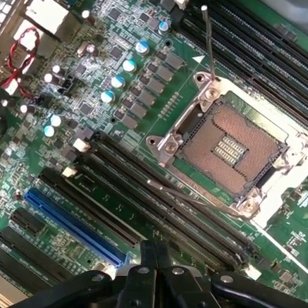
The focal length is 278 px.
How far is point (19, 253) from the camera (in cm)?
21.6
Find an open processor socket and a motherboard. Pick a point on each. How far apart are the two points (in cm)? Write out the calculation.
Open processor socket: pixel (232, 147), depth ≈ 19.9 cm
Motherboard: pixel (117, 55), depth ≈ 20.0 cm
Difference in the image plane ≈ 10.6 cm
Depth difference = 20.0 − 19.9 = 0.1 cm
Total distance = √(difference in the image plane² + depth difference²) = √(10.6² + 0.1²) = 10.6 cm
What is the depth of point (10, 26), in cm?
17.4
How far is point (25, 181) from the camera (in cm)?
21.9
